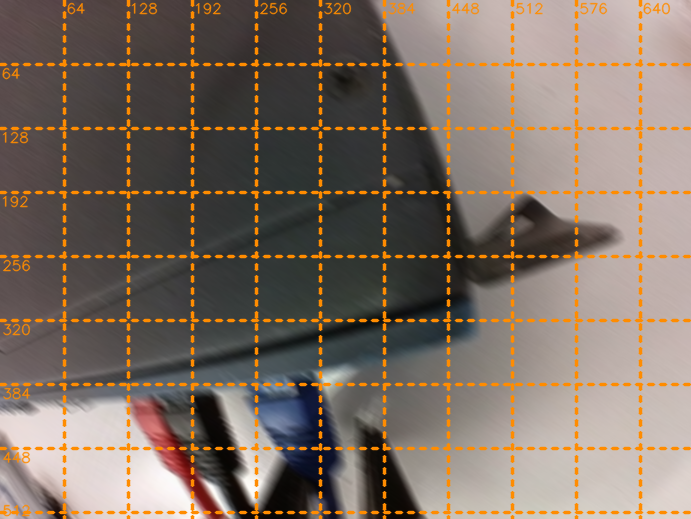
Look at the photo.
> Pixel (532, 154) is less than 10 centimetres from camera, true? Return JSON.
{"estimate": true}
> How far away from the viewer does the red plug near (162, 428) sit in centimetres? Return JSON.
{"estimate_cm": 8.2}
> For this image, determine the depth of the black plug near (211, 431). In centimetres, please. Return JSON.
{"estimate_cm": 7.8}
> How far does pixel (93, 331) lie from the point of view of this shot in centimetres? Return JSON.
{"estimate_cm": 6.7}
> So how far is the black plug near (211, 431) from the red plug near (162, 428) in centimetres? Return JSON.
{"estimate_cm": 1.6}
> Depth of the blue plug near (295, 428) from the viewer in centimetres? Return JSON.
{"estimate_cm": 6.8}
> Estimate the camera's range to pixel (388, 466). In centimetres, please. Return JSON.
{"estimate_cm": 7.4}
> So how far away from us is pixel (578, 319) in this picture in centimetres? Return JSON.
{"estimate_cm": 7.6}
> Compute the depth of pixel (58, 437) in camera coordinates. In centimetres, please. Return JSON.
{"estimate_cm": 16.8}
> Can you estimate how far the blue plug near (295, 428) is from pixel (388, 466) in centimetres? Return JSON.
{"estimate_cm": 2.4}
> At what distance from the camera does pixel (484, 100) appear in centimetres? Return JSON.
{"estimate_cm": 7.7}
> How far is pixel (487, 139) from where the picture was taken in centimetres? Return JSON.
{"estimate_cm": 7.8}
